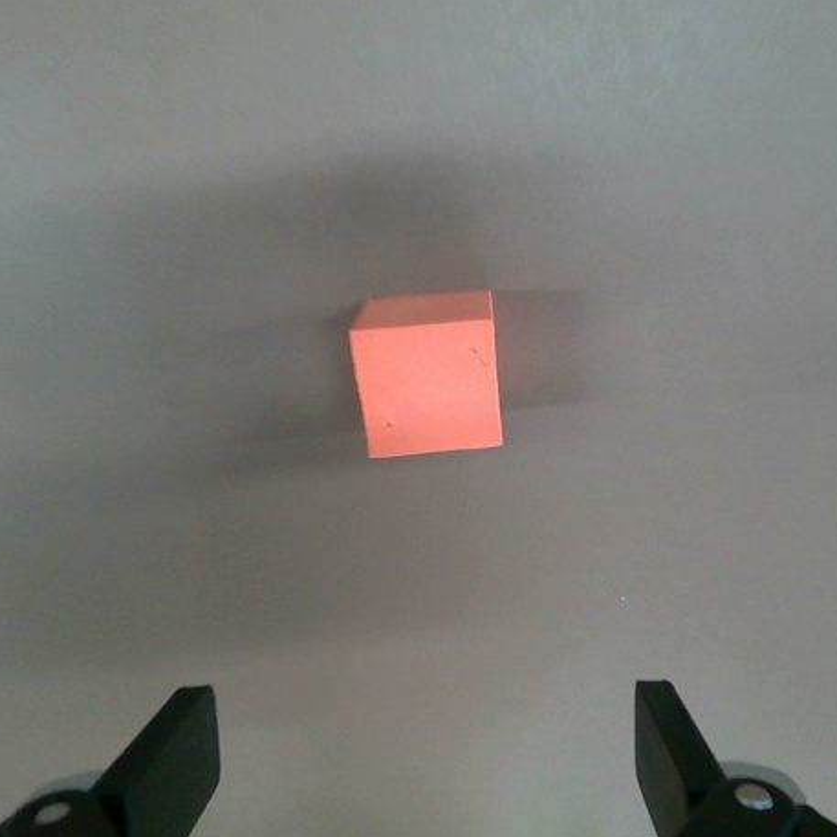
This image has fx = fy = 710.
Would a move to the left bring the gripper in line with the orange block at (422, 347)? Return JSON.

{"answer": true}

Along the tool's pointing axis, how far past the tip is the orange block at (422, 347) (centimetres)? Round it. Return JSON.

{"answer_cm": 16}

